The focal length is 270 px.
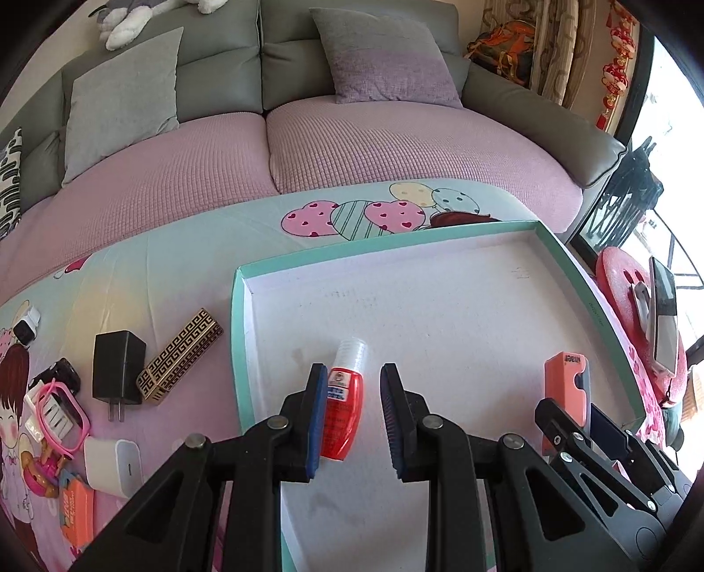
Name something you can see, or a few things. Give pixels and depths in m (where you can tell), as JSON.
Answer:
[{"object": "red bottle", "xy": [342, 414], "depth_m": 0.136}, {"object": "black charger", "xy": [117, 365]}, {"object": "tray", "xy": [440, 244], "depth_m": 0.216}]

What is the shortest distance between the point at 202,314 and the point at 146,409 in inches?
3.39

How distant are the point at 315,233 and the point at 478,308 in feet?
0.51

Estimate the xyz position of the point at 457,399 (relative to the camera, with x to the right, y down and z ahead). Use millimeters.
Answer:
(70, 63, 160)

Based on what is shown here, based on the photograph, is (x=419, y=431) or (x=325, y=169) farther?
(x=325, y=169)

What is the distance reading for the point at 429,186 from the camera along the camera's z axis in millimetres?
305

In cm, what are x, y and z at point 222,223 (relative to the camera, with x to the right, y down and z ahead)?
(-13.4, -8.3, 25.2)

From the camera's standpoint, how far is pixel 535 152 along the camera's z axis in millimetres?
493

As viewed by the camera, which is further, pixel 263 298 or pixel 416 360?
pixel 263 298

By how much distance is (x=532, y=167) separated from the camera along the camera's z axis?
17.61 inches

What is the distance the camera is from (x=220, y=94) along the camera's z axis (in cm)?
53.4

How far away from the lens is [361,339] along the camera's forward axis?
0.18 meters

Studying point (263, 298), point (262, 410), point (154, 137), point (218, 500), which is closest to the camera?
point (218, 500)

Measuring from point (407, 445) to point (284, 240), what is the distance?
0.21 metres

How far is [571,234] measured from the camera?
2.305 feet

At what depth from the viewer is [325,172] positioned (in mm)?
357

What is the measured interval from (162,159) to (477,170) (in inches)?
22.82

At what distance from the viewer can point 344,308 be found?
19.5cm
